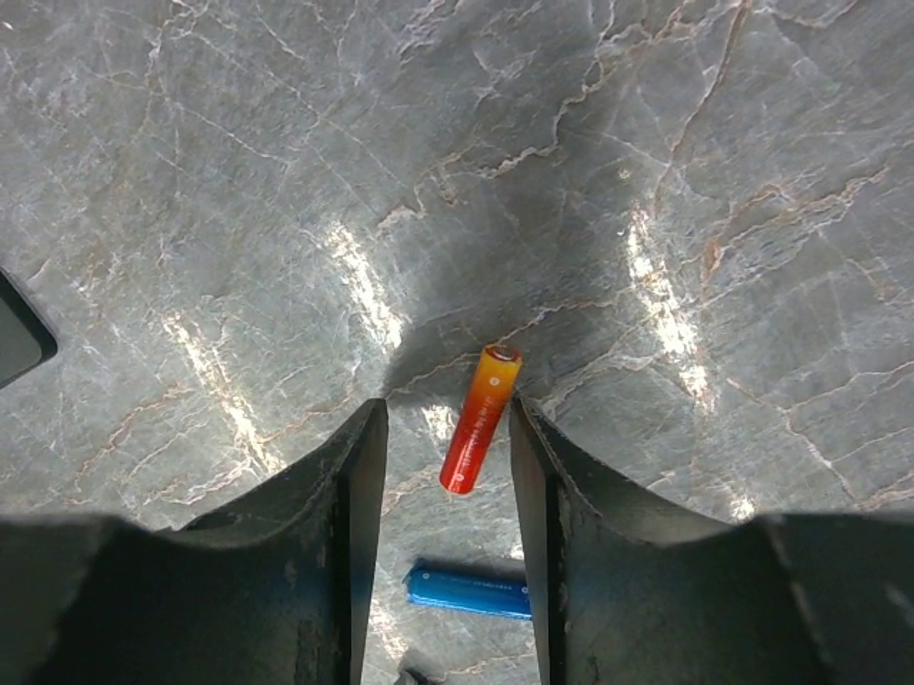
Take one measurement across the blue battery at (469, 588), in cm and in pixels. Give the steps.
Actual span ~ 1.0 cm
Endpoints: (466, 611), (471, 576)
Span in pixels = sqrt((471 - 466)**2 + (611 - 576)**2) = 35 px
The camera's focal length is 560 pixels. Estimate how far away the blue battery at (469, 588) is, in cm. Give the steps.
Distance = focal length * actual span / span in pixels = 560 * 1.0 / 35 = 16.0 cm
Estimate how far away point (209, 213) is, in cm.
14.4
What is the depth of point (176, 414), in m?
0.170
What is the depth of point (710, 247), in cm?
12.9
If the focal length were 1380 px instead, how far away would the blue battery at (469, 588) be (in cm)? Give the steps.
Distance = focal length * actual span / span in pixels = 1380 * 1.0 / 35 = 39.4 cm
